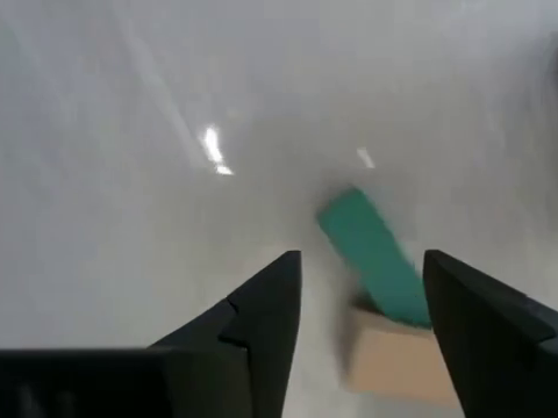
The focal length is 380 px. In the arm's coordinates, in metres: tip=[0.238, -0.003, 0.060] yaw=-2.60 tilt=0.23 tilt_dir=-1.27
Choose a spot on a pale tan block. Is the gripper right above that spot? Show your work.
Pale tan block: at (399, 355)
Spot straight below the gripper: (354, 230)
Offset right in the picture ≈ 0.019 m
Offset up in the picture ≈ -0.054 m
Picture right, in the arm's axes = (cos(yaw), sin(yaw)) = (cos(-2.60), sin(-2.60)) = (-0.857, -0.516)
Picture up, in the arm's axes = (-sin(yaw), cos(yaw)) = (0.516, -0.857)
Move = offset right * picture right + offset up * picture up = 0.019 * (-0.857, -0.516) + (-0.054) * (0.516, -0.857) = (-0.044, 0.036) m
Target = tip + move = (0.238, -0.003) + (-0.044, 0.036) = (0.194, 0.033) m
Distance to move = sqrt((-0.044)^2 + 0.036^2) = 0.057 m
Lined up (within 0.02 m)? 0.057 >= 0.02, so no
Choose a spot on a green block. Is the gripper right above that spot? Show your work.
Green block: at (372, 269)
Spot straight below the gripper: (354, 230)
Offset right in the picture ≈ 0.008 m
Offset up in the picture ≈ -0.018 m
Picture right, in the arm's axes = (cos(yaw), sin(yaw)) = (cos(-2.60), sin(-2.60)) = (-0.857, -0.516)
Picture up, in the arm's axes = (-sin(yaw), cos(yaw)) = (0.516, -0.857)
Move = offset right * picture right + offset up * picture up = 0.008 * (-0.857, -0.516) + (-0.018) * (0.516, -0.857) = (-0.016, 0.011) m
Target = tip + move = (0.238, -0.003) + (-0.016, 0.011) = (0.222, 0.008) m
Distance to move = sqrt((-0.016)^2 + 0.011^2) = 0.019 m
Lined up (within 0.02 m)? 0.019 < 0.02, so yes
